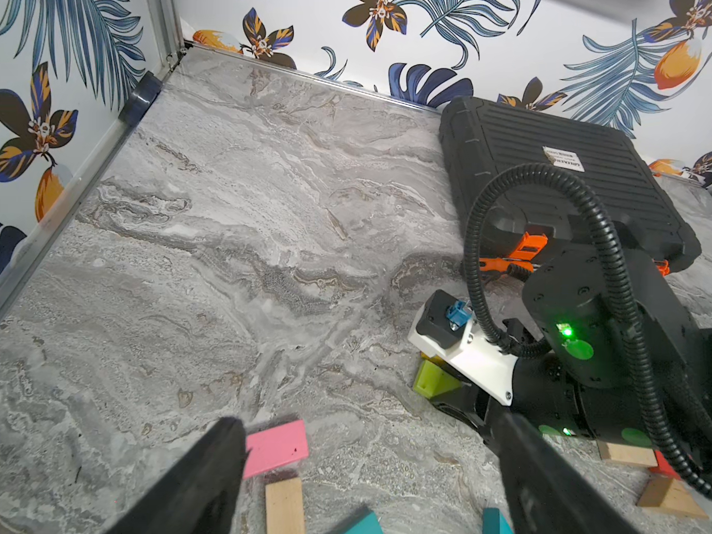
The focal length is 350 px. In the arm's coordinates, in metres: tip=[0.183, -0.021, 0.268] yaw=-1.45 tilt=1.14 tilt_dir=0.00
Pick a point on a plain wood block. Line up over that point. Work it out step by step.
Plain wood block: at (286, 514)
Spot straight below the gripper: (294, 494)
Error right in the image ≈ -0.006 m
Error up in the image ≈ -0.012 m
Image right, in the arm's axes = (cos(yaw), sin(yaw)) = (cos(-1.45), sin(-1.45)) = (0.121, -0.993)
Image up, in the arm's axes = (-sin(yaw), cos(yaw)) = (0.993, 0.121)
Move = error right × image right + error up × image up = -0.006 × (0.121, -0.993) + (-0.012) × (0.993, 0.121) = (-0.013, 0.005) m
Target = tip + move = (0.183, -0.021) + (-0.013, 0.005) = (0.170, -0.016) m
Length of the move = √((-0.013)² + 0.005²) = 0.014 m
Lined up before the move (within 0.02 m)? 0.014 < 0.02, so yes
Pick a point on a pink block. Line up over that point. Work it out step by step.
Pink block: at (279, 446)
Spot straight below the gripper: (294, 494)
Error right in the image ≈ -0.018 m
Error up in the image ≈ 0.032 m
Image right, in the arm's axes = (cos(yaw), sin(yaw)) = (cos(-1.45), sin(-1.45)) = (0.121, -0.993)
Image up, in the arm's axes = (-sin(yaw), cos(yaw)) = (0.993, 0.121)
Move = error right × image right + error up × image up = -0.018 × (0.121, -0.993) + 0.032 × (0.993, 0.121) = (0.030, 0.022) m
Target = tip + move = (0.183, -0.021) + (0.030, 0.022) = (0.213, 0.001) m
Length of the move = √(0.030² + 0.022²) = 0.037 m
Lined up before the move (within 0.02 m)? 0.037 ≥ 0.02, so no
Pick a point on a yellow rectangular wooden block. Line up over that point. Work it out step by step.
Yellow rectangular wooden block: at (619, 456)
Spot straight below the gripper: (294, 494)
Error right in the image ≈ 0.342 m
Error up in the image ≈ 0.036 m
Image right, in the arm's axes = (cos(yaw), sin(yaw)) = (cos(-1.45), sin(-1.45)) = (0.121, -0.993)
Image up, in the arm's axes = (-sin(yaw), cos(yaw)) = (0.993, 0.121)
Move = error right × image right + error up × image up = 0.342 × (0.121, -0.993) + 0.036 × (0.993, 0.121) = (0.077, -0.335) m
Target = tip + move = (0.183, -0.021) + (0.077, -0.335) = (0.260, -0.356) m
Length of the move = √(0.077² + (-0.335)²) = 0.344 m
Lined up before the move (within 0.02 m)? 0.344 ≥ 0.02, so no
